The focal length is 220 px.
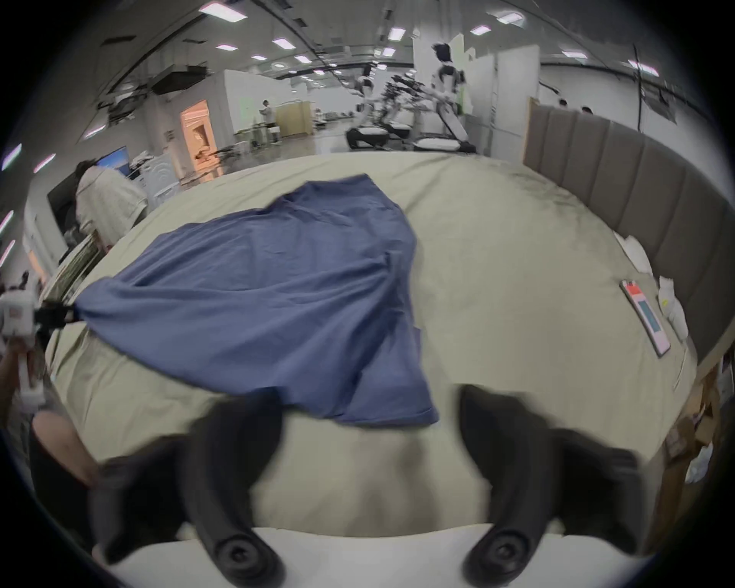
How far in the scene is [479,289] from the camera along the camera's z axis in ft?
0.737

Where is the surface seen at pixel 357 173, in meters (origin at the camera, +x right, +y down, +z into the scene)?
(-0.028, -0.342, 0.556)

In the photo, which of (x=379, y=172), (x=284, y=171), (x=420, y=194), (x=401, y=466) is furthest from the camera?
(x=284, y=171)

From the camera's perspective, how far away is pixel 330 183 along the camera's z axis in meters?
0.412

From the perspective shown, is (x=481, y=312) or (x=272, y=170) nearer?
(x=481, y=312)

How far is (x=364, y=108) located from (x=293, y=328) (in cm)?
404.1

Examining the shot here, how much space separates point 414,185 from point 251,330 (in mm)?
456

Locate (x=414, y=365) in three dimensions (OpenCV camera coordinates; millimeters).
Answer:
(37, 56, 163)

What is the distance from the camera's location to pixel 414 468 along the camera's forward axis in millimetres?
114

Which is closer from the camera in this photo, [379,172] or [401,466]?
[401,466]

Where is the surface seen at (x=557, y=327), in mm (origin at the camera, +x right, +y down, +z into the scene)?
(211, 37, 179)

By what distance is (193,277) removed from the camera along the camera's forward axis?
0.268m

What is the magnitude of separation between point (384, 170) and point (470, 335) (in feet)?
1.808

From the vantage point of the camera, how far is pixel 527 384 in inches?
5.69

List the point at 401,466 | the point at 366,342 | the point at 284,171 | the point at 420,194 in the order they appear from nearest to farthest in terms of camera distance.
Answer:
the point at 401,466, the point at 366,342, the point at 420,194, the point at 284,171

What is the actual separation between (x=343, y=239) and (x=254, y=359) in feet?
0.653

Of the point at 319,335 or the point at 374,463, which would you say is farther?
the point at 319,335

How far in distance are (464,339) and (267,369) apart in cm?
17.7

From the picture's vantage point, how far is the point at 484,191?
448 millimetres

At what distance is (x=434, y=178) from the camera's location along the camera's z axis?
0.505 meters

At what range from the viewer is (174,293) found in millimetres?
240

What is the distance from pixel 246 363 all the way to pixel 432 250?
0.254m

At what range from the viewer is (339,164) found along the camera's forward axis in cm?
65.8
